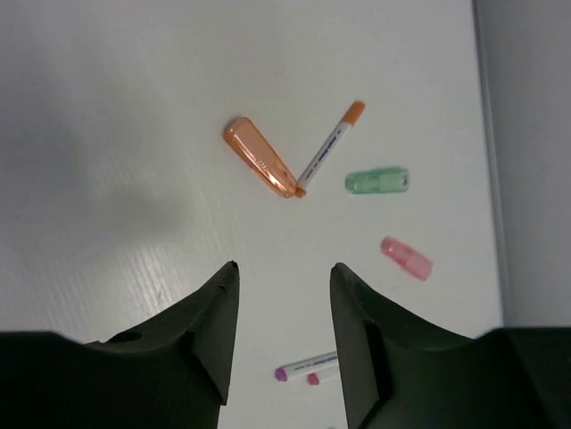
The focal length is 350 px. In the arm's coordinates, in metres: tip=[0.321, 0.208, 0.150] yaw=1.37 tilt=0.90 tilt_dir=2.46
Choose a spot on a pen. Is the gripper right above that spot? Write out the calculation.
Pen: pixel (350, 120)
Going straight down, the gripper lands at: (185, 230)
Offset right in the image ≈ 0.170 m
Offset up in the image ≈ 0.104 m
Image right, in the arm's axes = (cos(yaw), sin(yaw)) = (cos(1.37), sin(1.37)) = (0.199, 0.980)
Image up, in the arm's axes = (-sin(yaw), cos(yaw)) = (-0.980, 0.199)
Move = offset right * image right + offset up * image up = 0.170 * (0.199, 0.980) + 0.104 * (-0.980, 0.199) = (-0.068, 0.187) m
Goal = tip + move = (0.321, 0.208) + (-0.068, 0.187) = (0.253, 0.395) m
Length of the move = sqrt((-0.068)^2 + 0.187^2) = 0.199 m
Lined up (within 0.02 m)? 0.199 >= 0.02, so no
